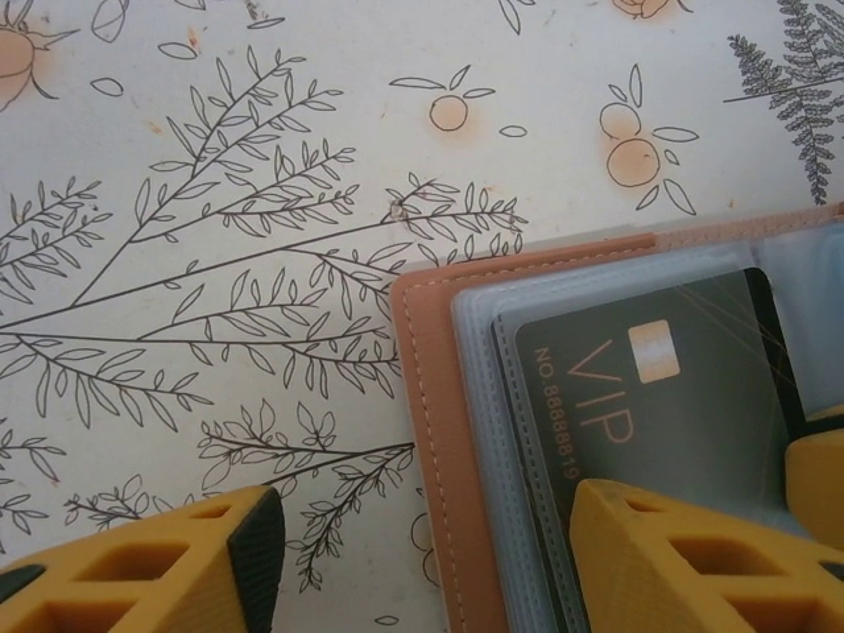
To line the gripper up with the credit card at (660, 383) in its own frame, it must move 2 cm up.
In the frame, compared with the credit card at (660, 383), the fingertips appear lower.
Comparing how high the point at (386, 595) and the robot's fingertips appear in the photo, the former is lower.
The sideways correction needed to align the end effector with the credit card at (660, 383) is 4 cm to the right.
